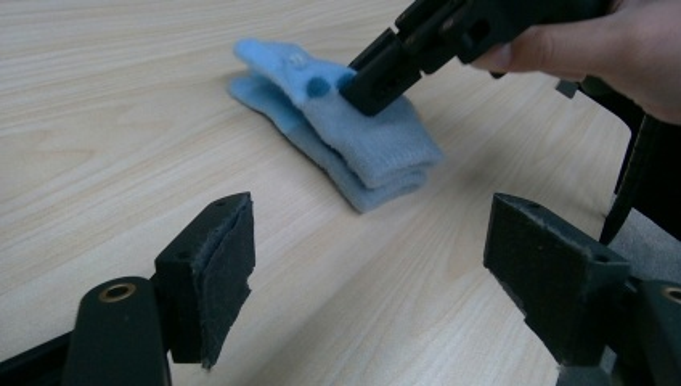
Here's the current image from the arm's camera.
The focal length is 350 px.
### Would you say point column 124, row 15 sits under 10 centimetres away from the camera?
No

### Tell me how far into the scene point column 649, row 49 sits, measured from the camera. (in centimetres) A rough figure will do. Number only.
15

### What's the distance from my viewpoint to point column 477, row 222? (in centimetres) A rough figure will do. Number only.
22

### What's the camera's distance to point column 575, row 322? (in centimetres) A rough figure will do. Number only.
7

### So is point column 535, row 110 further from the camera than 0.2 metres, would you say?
Yes

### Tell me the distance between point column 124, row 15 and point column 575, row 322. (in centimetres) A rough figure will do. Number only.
30

